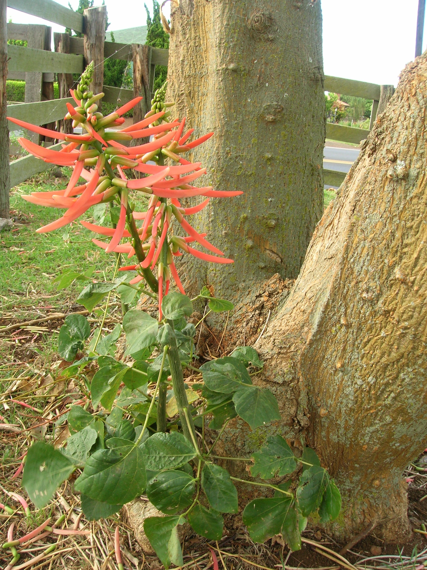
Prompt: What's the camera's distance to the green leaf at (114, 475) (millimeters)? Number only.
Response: 931

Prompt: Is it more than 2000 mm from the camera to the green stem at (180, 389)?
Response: no

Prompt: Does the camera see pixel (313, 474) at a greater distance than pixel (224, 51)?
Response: no

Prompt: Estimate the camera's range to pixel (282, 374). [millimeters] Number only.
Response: 1055

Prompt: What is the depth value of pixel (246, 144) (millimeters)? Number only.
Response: 1162

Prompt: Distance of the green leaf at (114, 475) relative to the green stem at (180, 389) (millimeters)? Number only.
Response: 165

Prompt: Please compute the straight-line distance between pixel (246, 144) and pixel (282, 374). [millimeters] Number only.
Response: 441

